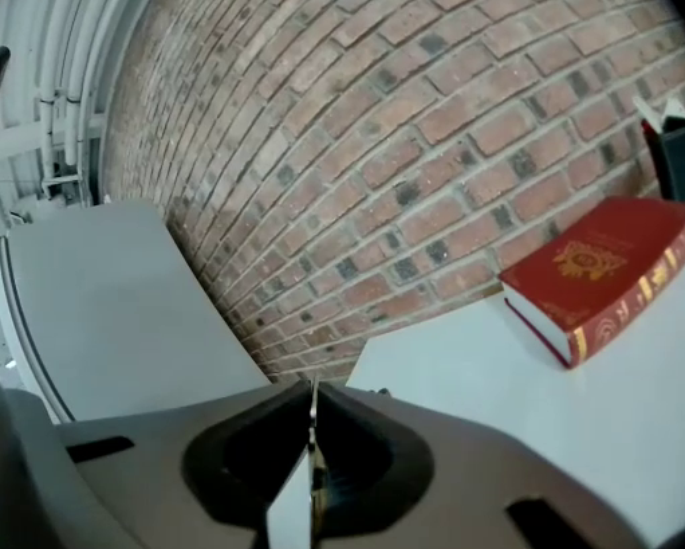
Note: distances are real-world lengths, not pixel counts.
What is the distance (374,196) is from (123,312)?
634 millimetres

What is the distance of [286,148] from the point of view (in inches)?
14.45

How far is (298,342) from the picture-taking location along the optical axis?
56.2 centimetres

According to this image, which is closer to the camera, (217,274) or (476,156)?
(476,156)

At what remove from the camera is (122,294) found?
334 mm

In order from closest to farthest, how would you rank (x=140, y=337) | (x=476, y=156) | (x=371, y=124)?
(x=476, y=156)
(x=371, y=124)
(x=140, y=337)

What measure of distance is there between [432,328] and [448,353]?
0.277 feet

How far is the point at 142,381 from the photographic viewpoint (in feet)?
0.965

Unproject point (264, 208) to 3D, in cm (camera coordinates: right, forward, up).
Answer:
(-17.7, 43.8, 15.6)

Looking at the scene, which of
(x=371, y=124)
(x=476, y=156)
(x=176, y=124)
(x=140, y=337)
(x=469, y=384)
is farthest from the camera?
(x=176, y=124)

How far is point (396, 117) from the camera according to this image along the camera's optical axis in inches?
11.31

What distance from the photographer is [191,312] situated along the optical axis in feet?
1.579

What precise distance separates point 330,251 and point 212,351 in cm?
44.1

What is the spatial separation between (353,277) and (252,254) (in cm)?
27.8

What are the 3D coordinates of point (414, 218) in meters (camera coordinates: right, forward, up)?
(0.125, 0.340, 0.096)

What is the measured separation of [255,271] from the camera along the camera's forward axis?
52.1 cm

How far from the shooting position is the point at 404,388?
26.3 cm

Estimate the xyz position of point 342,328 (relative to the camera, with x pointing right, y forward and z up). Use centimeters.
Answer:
(0.2, 48.2, -13.0)

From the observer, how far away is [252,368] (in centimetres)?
56.2

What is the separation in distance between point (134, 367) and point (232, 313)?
0.365 m

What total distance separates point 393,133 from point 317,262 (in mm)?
287

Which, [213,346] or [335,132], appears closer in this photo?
[335,132]

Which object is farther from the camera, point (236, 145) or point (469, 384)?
point (236, 145)
